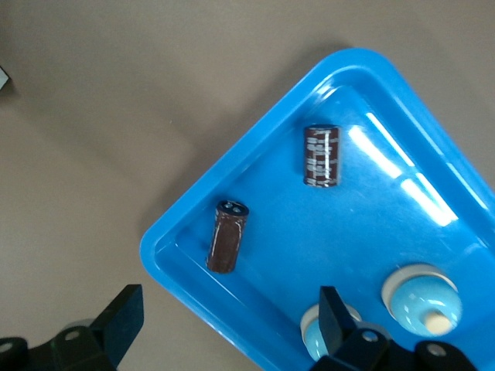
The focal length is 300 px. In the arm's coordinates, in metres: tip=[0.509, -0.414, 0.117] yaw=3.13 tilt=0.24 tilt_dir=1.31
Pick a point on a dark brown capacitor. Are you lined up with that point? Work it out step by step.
Dark brown capacitor: at (230, 216)
Going straight down, the gripper lands at: (244, 227)
Gap right in the picture ≈ -0.010 m
Gap up in the picture ≈ 0.011 m
Picture right, in the arm's axes = (cos(yaw), sin(yaw)) = (cos(3.13), sin(3.13)) = (-1.000, 0.012)
Picture up, in the arm's axes = (-sin(yaw), cos(yaw)) = (-0.012, -1.000)
Move = gap right × picture right + gap up × picture up = -0.010 × (-1.000, 0.012) + 0.011 × (-0.012, -1.000) = (0.010, -0.011) m
Goal = tip + move = (0.509, -0.414) + (0.010, -0.011) = (0.519, -0.425) m
Distance to move = √(0.010² + (-0.011)²) = 0.015 m
Lined up (within 0.02 m)? 0.015 < 0.02, so yes
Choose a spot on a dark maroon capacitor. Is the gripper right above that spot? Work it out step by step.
Dark maroon capacitor: at (320, 137)
Going straight down, the gripper lands at: (244, 227)
Gap right in the picture ≈ 0.059 m
Gap up in the picture ≈ 0.076 m
Picture right, in the arm's axes = (cos(yaw), sin(yaw)) = (cos(3.13), sin(3.13)) = (-1.000, 0.012)
Picture up, in the arm's axes = (-sin(yaw), cos(yaw)) = (-0.012, -1.000)
Move = gap right × picture right + gap up × picture up = 0.059 × (-1.000, 0.012) + 0.076 × (-0.012, -1.000) = (-0.060, -0.075) m
Goal = tip + move = (0.509, -0.414) + (-0.060, -0.075) = (0.449, -0.489) m
Distance to move = √((-0.060)² + (-0.075)²) = 0.096 m
Lined up (within 0.02 m)? 0.096 ≥ 0.02, so no
